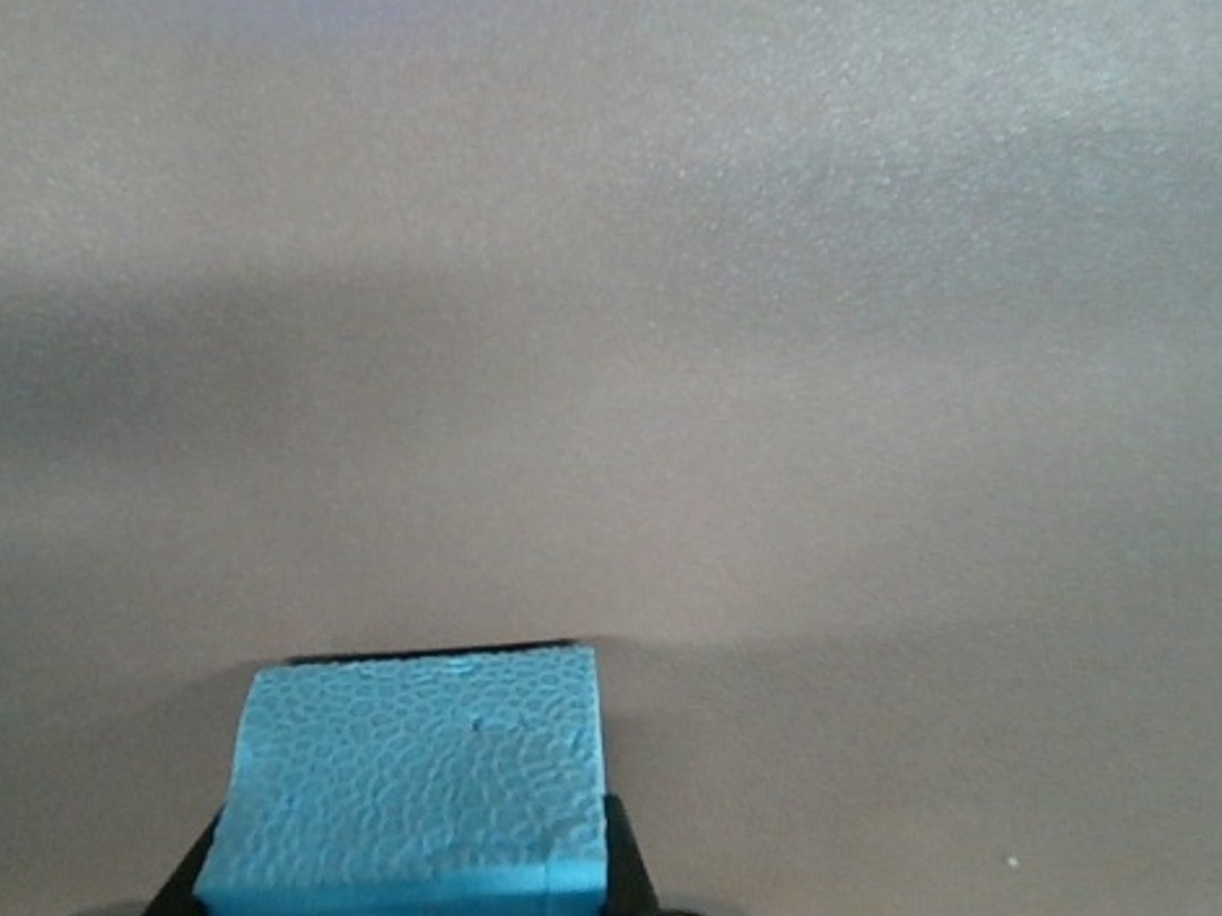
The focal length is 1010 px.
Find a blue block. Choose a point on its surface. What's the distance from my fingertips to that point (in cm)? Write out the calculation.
Where the fingertips would meet: at (422, 836), depth ≈ 16.4 cm
Blue block: at (406, 875), depth ≈ 12.7 cm
Ahead = object depth − fingertip depth = 12.7 − 16.4 = -3.7 cm
Right of the fingertips ≈ 0.0 cm
Down from the fingertips ≈ -0.9 cm
Total distance = √(ahead² + right² + down²) = √((-3.7)² + 0.0² + (-0.9)²) = 3.8 cm
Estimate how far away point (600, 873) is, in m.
0.13
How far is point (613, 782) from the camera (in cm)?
19.0
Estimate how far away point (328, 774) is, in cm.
14.6
